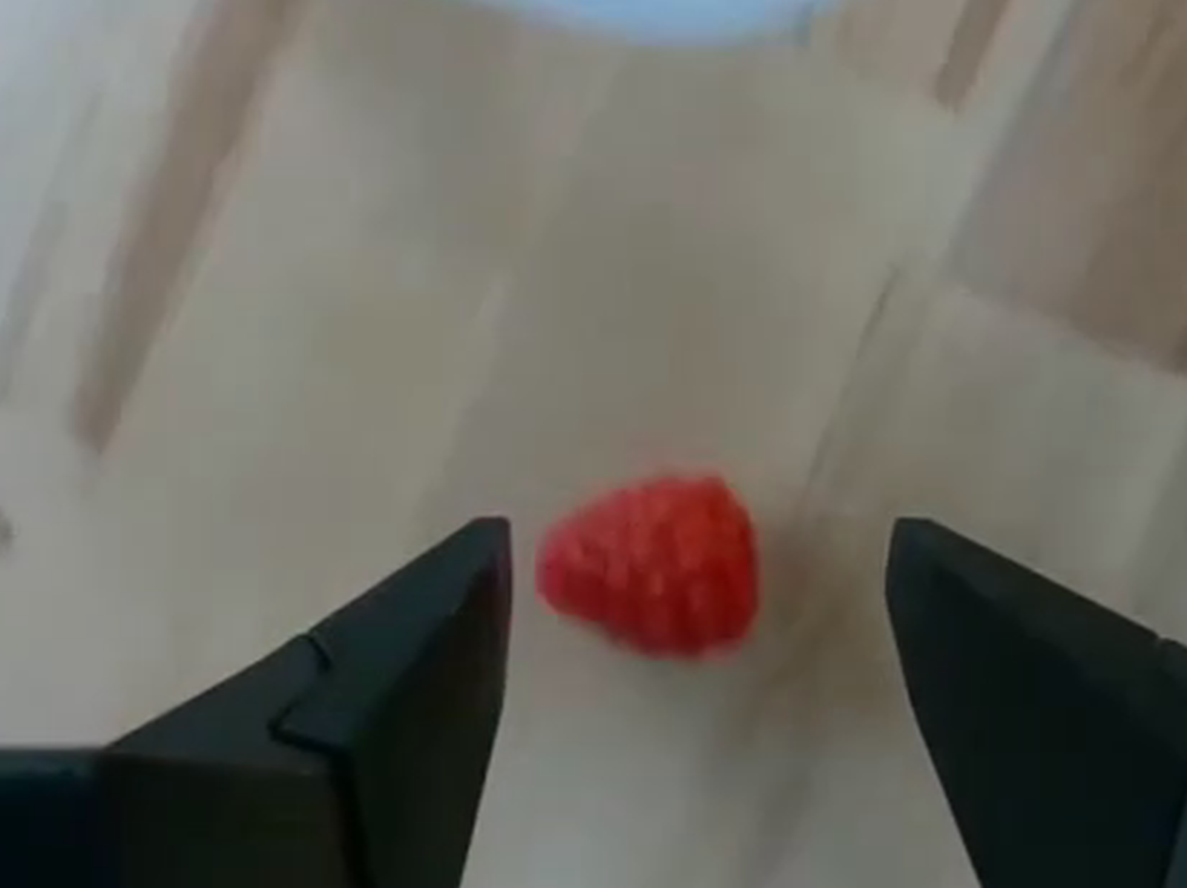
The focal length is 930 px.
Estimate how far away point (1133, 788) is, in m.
0.065
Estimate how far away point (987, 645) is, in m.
0.084
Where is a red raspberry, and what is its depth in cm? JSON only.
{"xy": [648, 573], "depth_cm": 11.8}
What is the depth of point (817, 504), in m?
0.124
